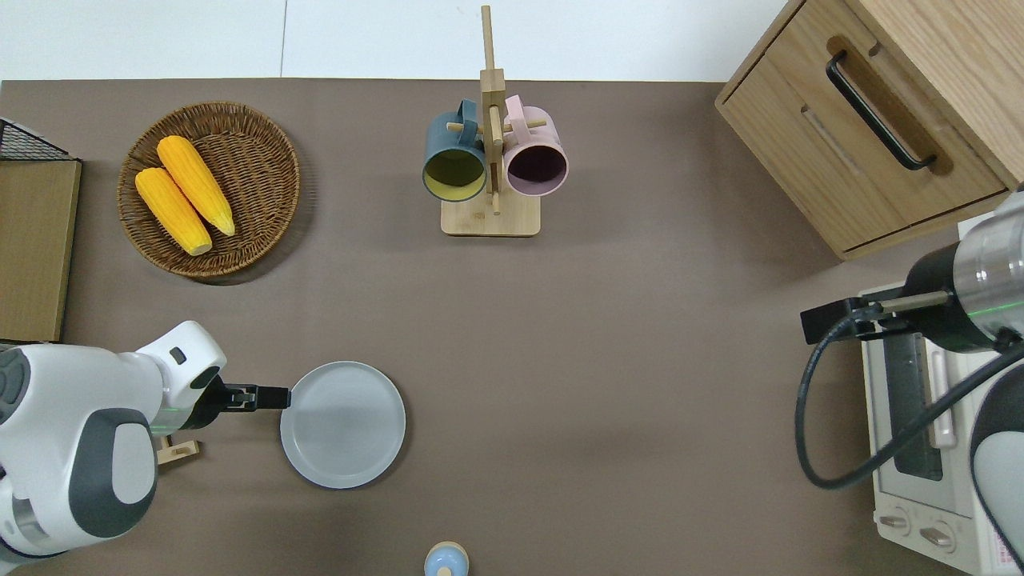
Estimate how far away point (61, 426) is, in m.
0.456
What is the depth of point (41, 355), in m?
0.462
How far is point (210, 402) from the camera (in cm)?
63.5
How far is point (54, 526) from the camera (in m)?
0.446
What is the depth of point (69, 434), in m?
0.460
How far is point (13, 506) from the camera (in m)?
0.447
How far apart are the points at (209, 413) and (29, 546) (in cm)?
20.0
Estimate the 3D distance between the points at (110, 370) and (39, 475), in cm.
10.0
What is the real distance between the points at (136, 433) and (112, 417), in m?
0.026
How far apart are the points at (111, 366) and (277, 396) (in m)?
0.220
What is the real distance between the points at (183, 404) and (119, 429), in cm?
9.5
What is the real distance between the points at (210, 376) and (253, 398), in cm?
7.8
